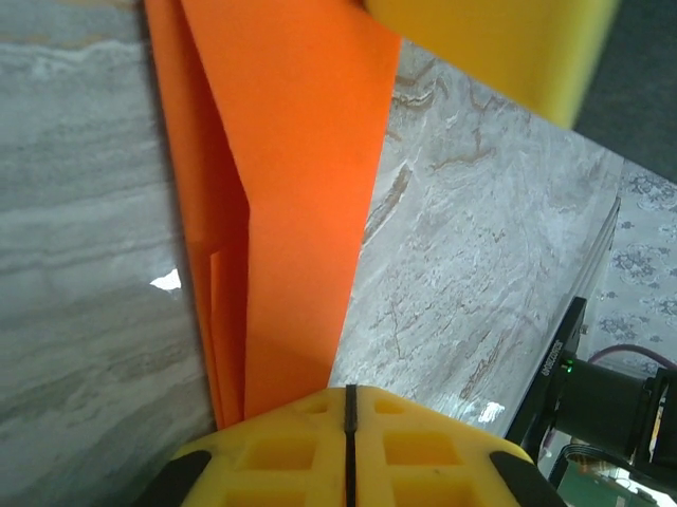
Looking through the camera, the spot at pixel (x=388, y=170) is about 96 mm away.
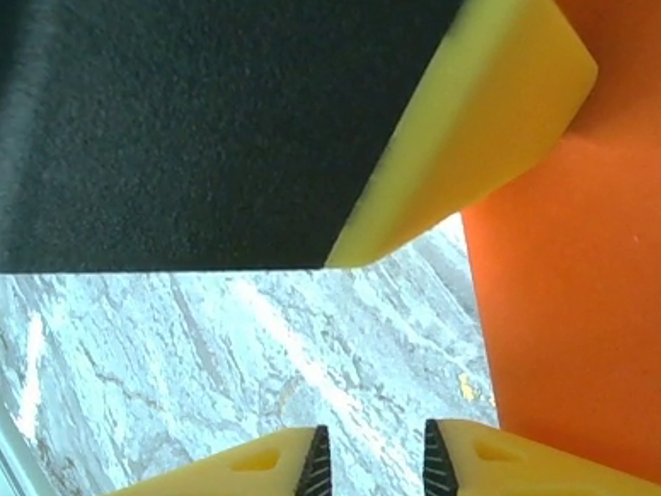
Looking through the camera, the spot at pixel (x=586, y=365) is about 96 mm away.
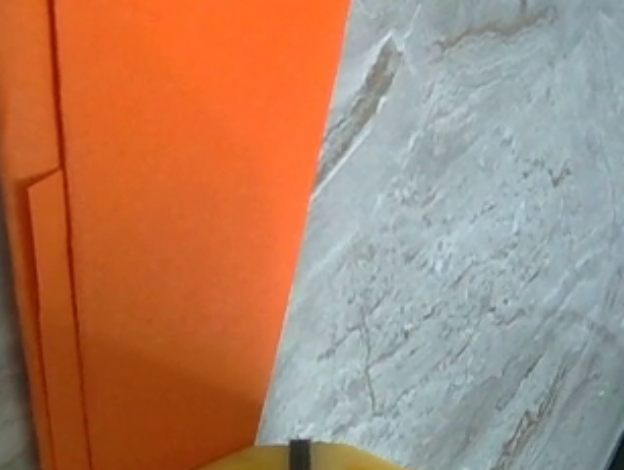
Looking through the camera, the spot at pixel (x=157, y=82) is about 64 mm away.
